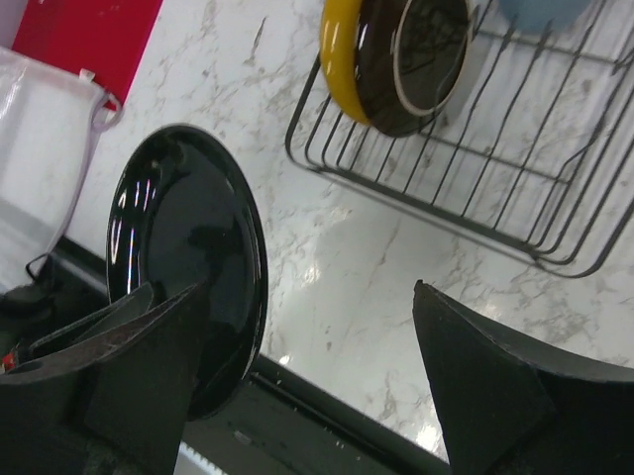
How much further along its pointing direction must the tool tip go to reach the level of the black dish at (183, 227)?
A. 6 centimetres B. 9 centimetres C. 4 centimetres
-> A. 6 centimetres
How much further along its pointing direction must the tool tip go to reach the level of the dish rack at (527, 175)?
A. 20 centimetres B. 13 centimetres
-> A. 20 centimetres
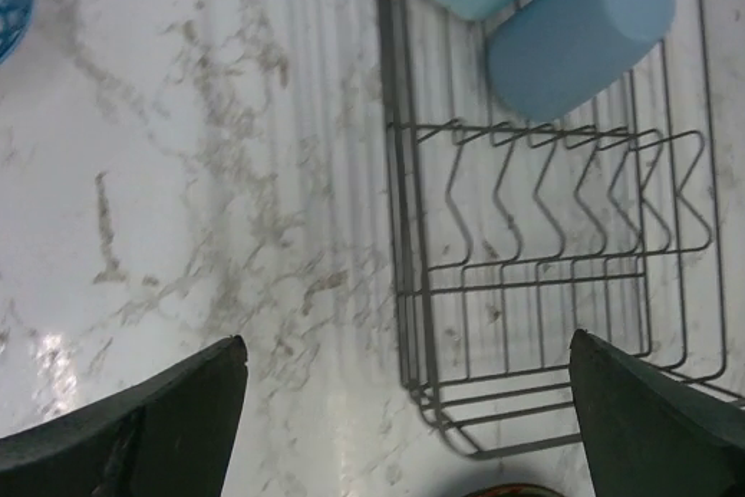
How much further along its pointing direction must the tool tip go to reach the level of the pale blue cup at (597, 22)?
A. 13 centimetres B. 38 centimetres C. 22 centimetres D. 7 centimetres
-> C. 22 centimetres
